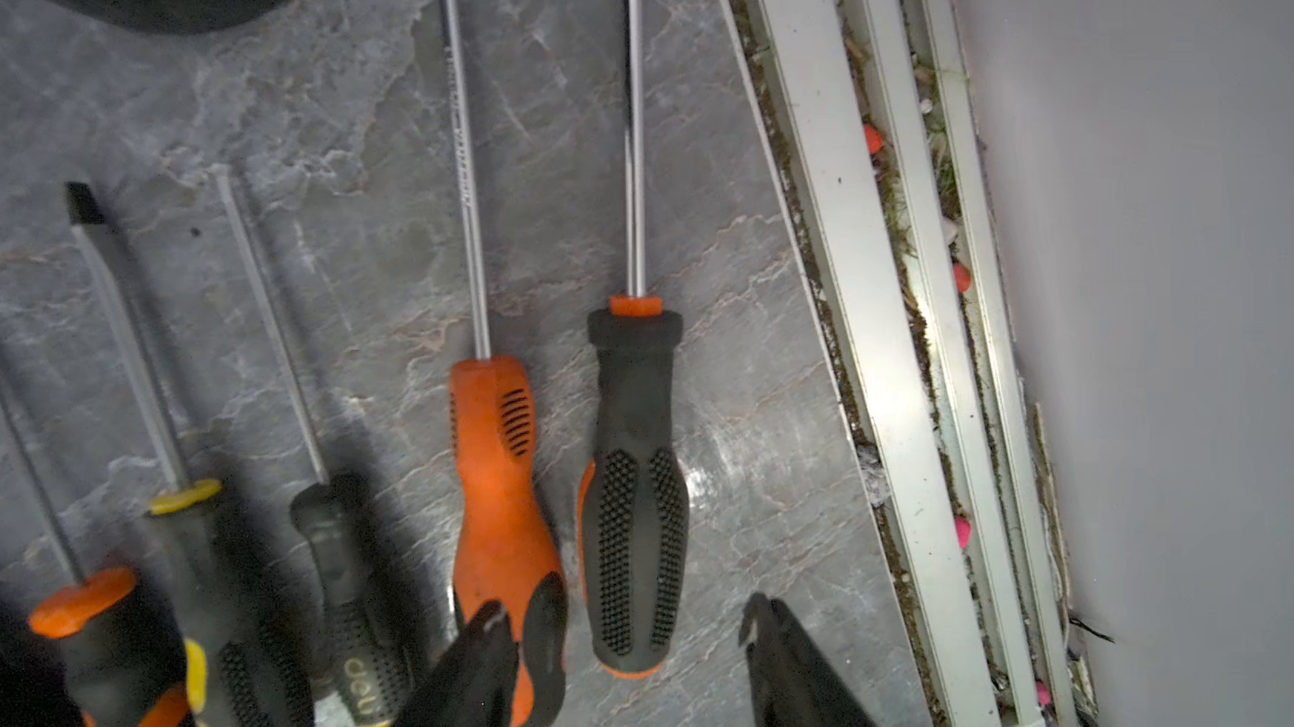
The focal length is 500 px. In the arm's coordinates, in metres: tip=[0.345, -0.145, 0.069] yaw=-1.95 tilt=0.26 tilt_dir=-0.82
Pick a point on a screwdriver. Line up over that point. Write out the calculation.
Screwdriver: pixel (634, 494)
Spot straight below the gripper: (615, 542)
Error right in the picture ≈ 0.004 m
Error up in the picture ≈ 0.011 m
Picture right, in the arm's axes = (cos(yaw), sin(yaw)) = (cos(-1.95), sin(-1.95)) = (-0.370, -0.929)
Picture up, in the arm's axes = (-sin(yaw), cos(yaw)) = (0.929, -0.370)
Move = error right × picture right + error up × picture up = 0.004 × (-0.370, -0.929) + 0.011 × (0.929, -0.370) = (0.009, -0.008) m
New position = tip + move = (0.345, -0.145) + (0.009, -0.008) = (0.354, -0.153) m
Length of the move = √(0.009² + (-0.008)²) = 0.012 m
Lined up already (within 0.02 m)? 0.012 < 0.02, so yes
